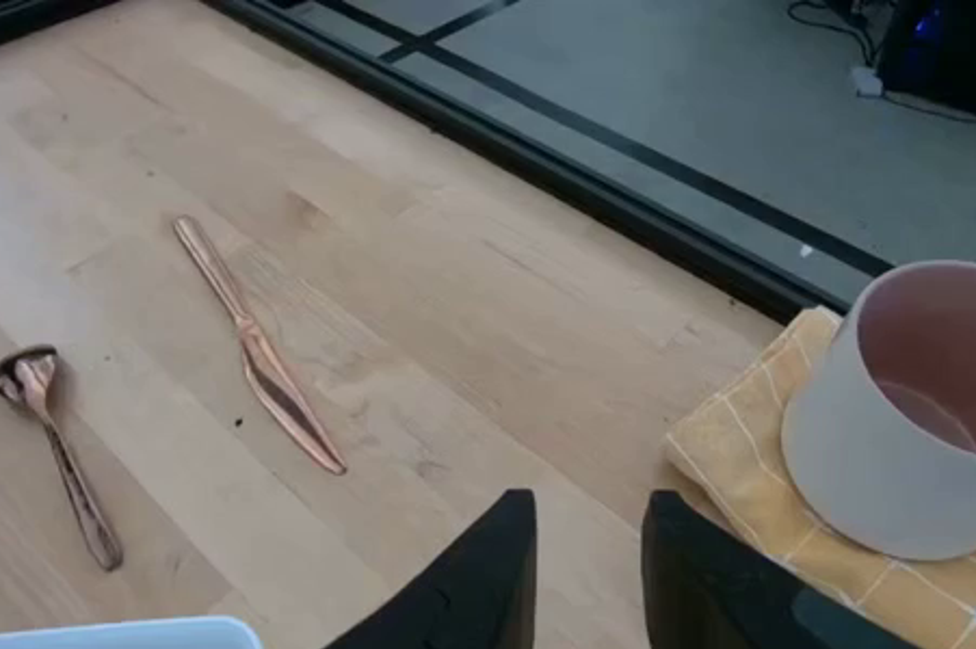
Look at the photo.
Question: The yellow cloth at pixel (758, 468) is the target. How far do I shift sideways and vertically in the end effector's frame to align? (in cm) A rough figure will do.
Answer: Right: 9 cm, down: 9 cm

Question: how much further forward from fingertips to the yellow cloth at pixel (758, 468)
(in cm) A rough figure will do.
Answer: Roughly 18 cm

